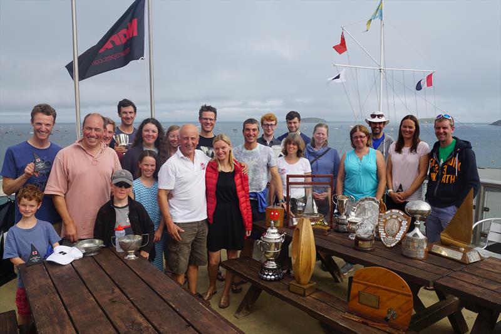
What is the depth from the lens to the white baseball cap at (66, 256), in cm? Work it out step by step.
Edge pixels: (50, 254), (82, 257)
True size across the line of sight ≈ 24.6 cm
Apparent size = √((82 − 50)² + (257 − 254)²) = 32 px
Focal length ≈ 380 px
Depth = focal length × true size / apparent size = 380 × 24.6 / 32 = 292.1 cm
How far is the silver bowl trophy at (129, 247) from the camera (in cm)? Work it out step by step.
Edge pixels: (115, 240), (148, 240)
True size across the line of sight ≈ 26.3 cm
Apparent size = 148 − 115 = 33 px
Depth = focal length × true size / apparent size = 380 × 26.3 / 33 = 302.8 cm
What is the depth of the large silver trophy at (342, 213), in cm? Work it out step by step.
Edge pixels: (344, 195), (343, 232)
True size across the line of sight ≈ 37.5 cm
Apparent size = √((344 − 343)² + (232 − 195)²) = 37 px
Depth = focal length × true size / apparent size = 380 × 37.5 / 37 = 385.1 cm
